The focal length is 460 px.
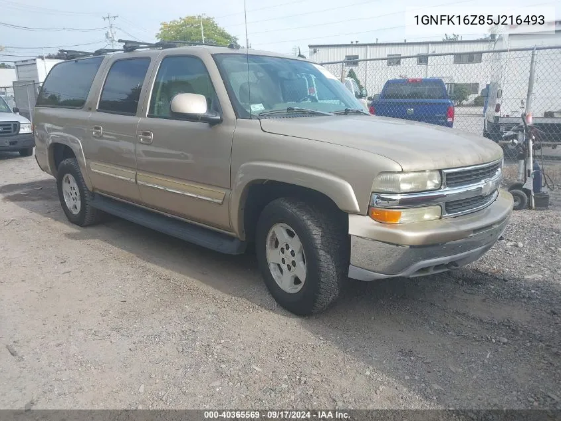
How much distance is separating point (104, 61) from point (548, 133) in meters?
8.79

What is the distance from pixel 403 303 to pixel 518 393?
120 centimetres

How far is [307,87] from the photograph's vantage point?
4.23m

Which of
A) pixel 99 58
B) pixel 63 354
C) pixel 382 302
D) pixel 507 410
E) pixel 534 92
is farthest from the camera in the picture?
pixel 534 92

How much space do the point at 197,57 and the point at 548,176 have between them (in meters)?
6.14

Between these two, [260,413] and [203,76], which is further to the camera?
[203,76]

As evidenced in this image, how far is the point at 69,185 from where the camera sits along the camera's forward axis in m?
5.99

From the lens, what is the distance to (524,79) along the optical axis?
1035 centimetres

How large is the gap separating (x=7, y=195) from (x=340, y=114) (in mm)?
6589

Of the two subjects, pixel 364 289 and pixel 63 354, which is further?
pixel 364 289

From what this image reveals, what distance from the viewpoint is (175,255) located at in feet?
16.0

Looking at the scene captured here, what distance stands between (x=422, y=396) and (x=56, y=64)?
6.17 metres

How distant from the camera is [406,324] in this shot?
3.39m

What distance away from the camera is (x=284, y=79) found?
13.5ft

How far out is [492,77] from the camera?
39.1ft

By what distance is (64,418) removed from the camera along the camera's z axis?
248 cm

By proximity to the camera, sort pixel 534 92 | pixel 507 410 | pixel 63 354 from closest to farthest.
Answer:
1. pixel 507 410
2. pixel 63 354
3. pixel 534 92

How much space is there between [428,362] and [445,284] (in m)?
1.28

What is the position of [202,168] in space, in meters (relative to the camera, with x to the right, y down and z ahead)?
(-0.66, -0.35, 3.90)

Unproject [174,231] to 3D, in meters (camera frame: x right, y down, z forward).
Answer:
(-0.99, 0.20, 4.34)

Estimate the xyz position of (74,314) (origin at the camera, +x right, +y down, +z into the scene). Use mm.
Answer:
(-1602, 813, 3606)

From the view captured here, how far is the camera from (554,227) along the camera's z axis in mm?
5475
